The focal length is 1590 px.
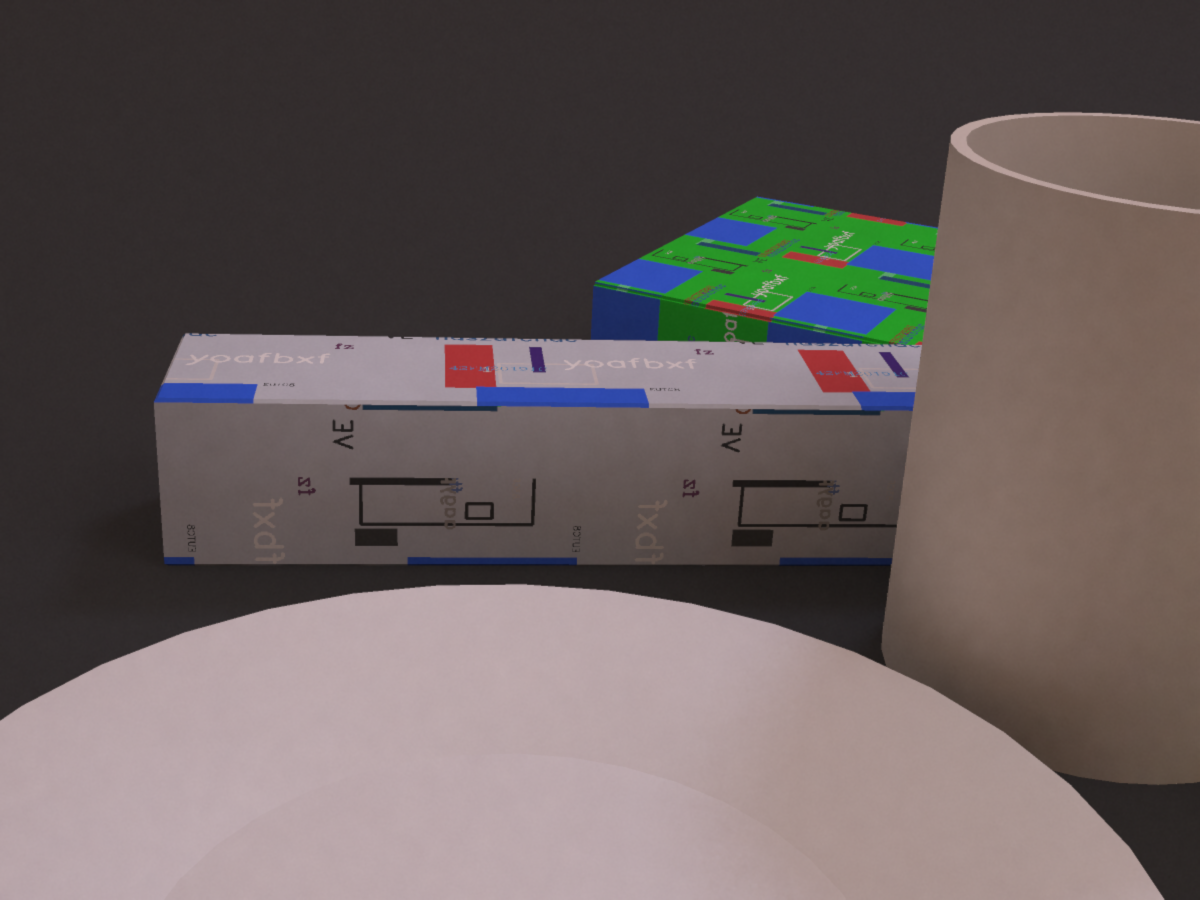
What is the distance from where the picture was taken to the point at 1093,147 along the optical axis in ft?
1.121

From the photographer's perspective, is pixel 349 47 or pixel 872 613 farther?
pixel 349 47

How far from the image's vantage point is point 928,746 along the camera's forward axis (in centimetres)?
29.0

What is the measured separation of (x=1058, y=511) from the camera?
0.957 ft

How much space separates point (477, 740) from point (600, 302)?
0.704 feet

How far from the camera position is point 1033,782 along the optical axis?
10.96 inches

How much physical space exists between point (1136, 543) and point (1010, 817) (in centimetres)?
5.6

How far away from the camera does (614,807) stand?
0.285 meters

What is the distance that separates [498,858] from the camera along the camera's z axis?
27.0cm

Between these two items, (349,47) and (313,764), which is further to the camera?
(349,47)

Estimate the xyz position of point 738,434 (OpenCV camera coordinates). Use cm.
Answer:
(3.2, -0.4, 36.8)

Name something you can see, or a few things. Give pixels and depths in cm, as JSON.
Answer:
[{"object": "box", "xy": [531, 451], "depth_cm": 36.5}]

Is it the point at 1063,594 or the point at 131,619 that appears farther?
the point at 131,619

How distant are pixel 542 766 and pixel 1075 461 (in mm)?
112

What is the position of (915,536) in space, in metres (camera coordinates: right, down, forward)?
(0.064, 0.018, 0.324)

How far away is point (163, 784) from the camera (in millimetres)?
276

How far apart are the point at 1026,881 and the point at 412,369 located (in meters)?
0.187

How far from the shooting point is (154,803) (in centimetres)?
27.2
